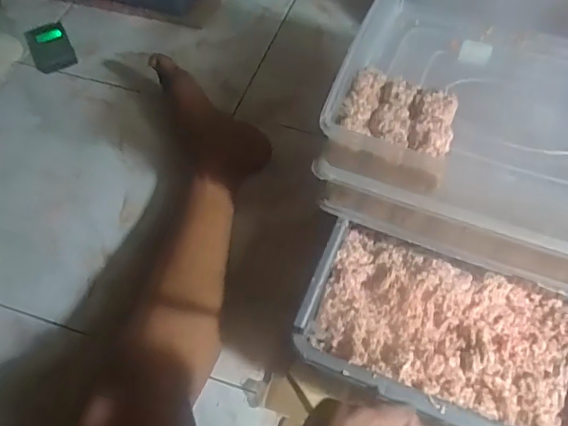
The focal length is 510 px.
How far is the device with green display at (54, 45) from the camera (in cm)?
89.6
